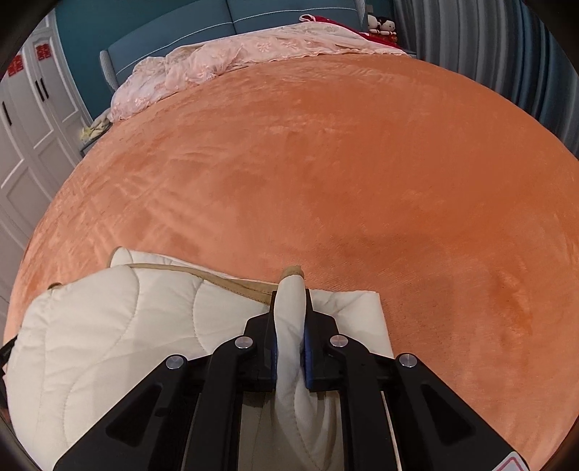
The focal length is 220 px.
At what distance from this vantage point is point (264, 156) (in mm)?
239

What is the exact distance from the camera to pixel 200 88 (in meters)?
0.702

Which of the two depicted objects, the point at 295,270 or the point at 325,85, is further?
the point at 325,85

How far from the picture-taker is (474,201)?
0.154 metres

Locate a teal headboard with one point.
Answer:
(216,21)

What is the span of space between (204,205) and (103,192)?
0.295m

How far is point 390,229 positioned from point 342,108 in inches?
9.96

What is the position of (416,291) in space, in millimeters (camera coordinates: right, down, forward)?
(77, 30, 121)

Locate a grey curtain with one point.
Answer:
(488, 54)

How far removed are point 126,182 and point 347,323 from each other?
1.281ft

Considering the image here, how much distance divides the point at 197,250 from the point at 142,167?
0.887 ft

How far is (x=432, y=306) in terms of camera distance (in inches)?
4.44

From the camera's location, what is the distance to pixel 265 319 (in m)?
0.096

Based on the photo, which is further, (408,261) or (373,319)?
(408,261)

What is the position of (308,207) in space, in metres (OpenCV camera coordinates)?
(0.014, -0.028, 0.178)

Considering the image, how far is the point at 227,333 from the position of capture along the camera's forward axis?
0.121m

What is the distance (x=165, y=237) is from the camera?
19.1 centimetres

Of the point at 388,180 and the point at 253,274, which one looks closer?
the point at 253,274

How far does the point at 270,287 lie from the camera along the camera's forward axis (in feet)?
0.454
